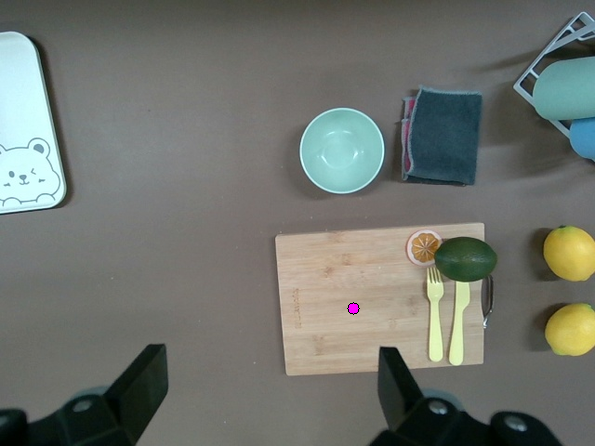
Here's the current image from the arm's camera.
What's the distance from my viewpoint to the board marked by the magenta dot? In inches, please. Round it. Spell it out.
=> twenty-three inches
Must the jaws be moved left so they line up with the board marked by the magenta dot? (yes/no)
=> no
